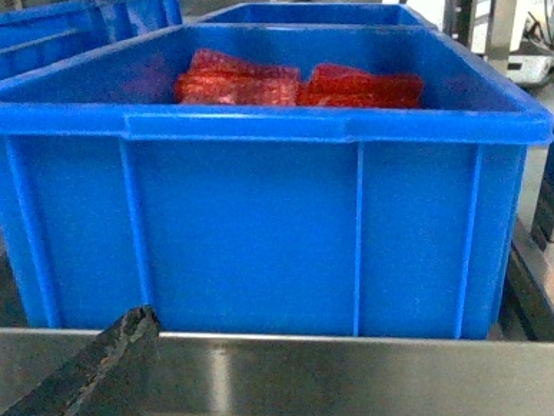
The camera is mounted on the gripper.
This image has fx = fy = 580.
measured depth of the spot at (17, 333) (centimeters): 38.8
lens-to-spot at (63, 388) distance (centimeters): 7.9
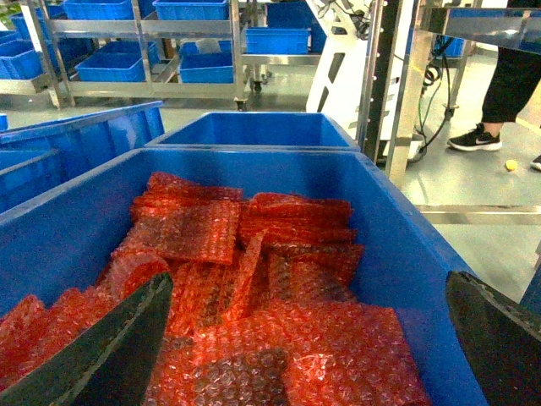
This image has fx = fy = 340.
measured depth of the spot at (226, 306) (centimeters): 30.5
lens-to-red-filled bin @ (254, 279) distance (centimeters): 33.3
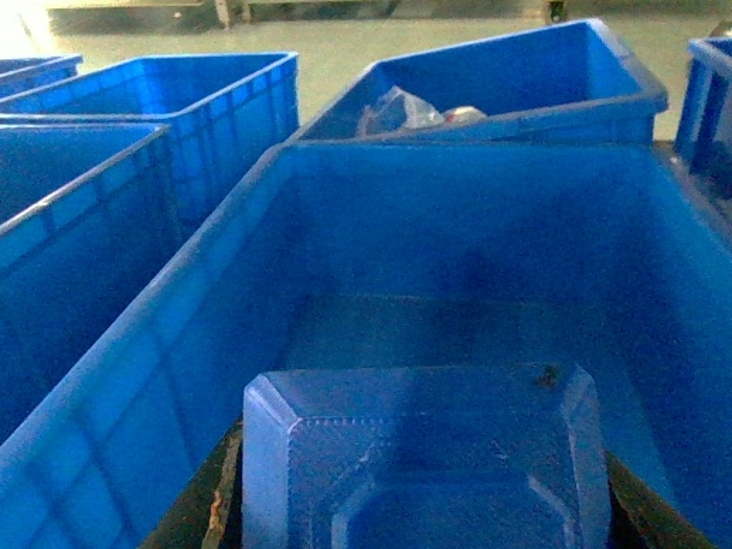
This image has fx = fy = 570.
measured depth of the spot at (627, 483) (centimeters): 7.4
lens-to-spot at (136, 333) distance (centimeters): 27.7
